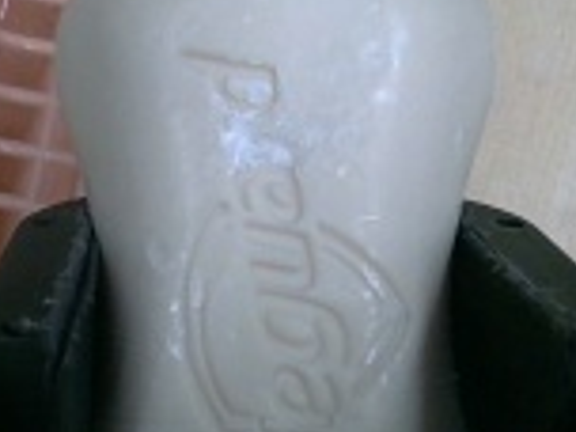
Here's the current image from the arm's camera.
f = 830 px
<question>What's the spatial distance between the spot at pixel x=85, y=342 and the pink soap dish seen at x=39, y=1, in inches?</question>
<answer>Straight line: 3.7 in.</answer>
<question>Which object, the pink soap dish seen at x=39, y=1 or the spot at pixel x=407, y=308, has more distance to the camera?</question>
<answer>The pink soap dish seen at x=39, y=1 is further away.</answer>
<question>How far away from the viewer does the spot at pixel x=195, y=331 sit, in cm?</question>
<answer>Approximately 7.2 cm.</answer>
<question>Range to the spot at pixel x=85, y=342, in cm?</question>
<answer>Close to 7.5 cm.</answer>
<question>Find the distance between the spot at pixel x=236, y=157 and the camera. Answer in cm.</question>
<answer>Its depth is about 7.4 cm.</answer>
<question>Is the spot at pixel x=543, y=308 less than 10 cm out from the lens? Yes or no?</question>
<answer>Yes.</answer>
